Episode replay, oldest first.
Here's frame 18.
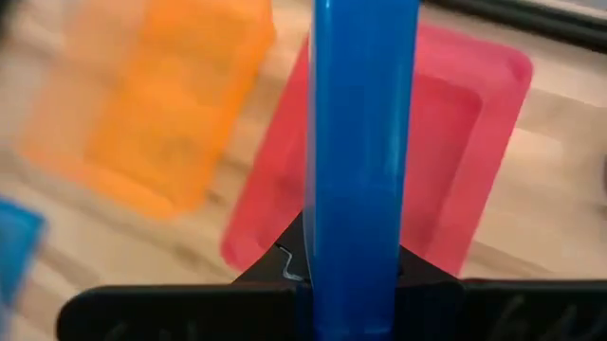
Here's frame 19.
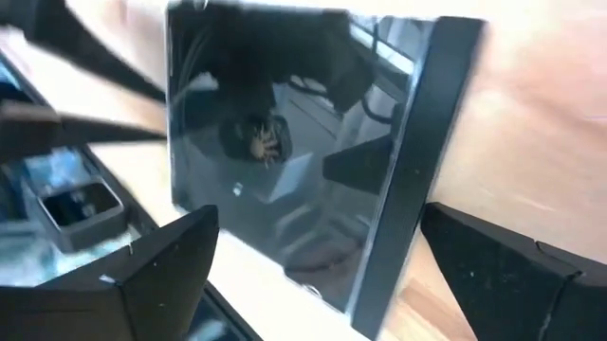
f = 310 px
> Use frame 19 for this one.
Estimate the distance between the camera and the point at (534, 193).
7.8 centimetres, roughly.
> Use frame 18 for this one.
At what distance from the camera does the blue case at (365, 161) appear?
The camera is 5.3 centimetres from the blue case at (365, 161).
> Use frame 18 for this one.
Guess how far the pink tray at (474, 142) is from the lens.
Roughly 30.2 centimetres.
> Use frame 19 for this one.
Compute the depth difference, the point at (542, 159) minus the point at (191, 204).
Close to -8.6 centimetres.
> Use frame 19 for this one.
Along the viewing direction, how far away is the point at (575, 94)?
The camera is 6.9 centimetres from the point at (575, 94).
